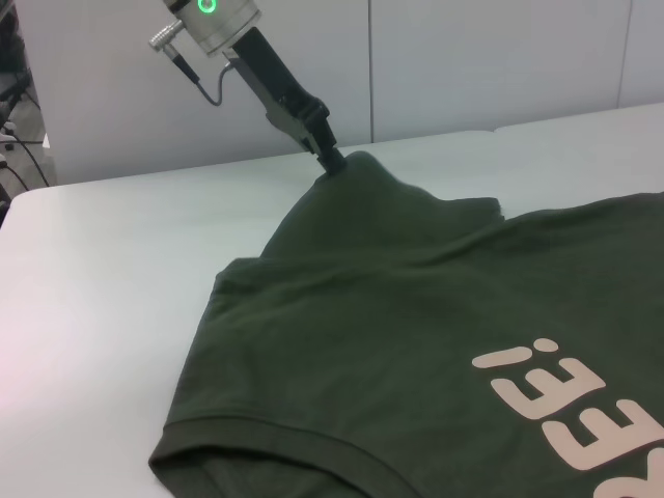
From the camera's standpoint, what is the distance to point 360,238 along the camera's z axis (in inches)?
21.32

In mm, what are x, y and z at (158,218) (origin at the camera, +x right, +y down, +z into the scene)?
(-179, -33, 627)

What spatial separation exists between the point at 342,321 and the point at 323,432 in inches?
4.26

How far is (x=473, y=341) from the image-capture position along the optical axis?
0.396 m

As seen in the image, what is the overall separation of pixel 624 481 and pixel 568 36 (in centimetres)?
74.2

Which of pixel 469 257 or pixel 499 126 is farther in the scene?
pixel 499 126

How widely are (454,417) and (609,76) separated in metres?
0.757

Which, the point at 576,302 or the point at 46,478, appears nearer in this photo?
the point at 46,478

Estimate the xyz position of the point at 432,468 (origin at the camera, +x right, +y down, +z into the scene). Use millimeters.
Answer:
(45, 104, 302)

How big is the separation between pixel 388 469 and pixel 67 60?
62.5 centimetres

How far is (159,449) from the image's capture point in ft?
1.042

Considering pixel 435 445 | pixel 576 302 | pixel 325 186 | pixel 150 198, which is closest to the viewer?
pixel 435 445

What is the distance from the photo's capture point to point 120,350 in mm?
419

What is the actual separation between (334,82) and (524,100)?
28.3 centimetres

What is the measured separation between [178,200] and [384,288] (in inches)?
11.97

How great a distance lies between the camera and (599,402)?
13.22 inches

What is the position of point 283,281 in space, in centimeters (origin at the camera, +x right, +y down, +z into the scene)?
(-4.1, 2.3, 47.4)

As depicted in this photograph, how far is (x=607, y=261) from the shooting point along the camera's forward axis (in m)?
0.482

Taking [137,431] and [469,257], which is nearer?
[137,431]

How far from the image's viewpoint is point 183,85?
0.769 metres

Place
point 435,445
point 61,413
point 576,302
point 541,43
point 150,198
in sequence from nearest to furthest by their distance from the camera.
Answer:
1. point 435,445
2. point 61,413
3. point 576,302
4. point 150,198
5. point 541,43

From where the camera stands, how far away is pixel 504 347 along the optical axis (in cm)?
38.8

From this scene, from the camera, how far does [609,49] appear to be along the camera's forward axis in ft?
2.965
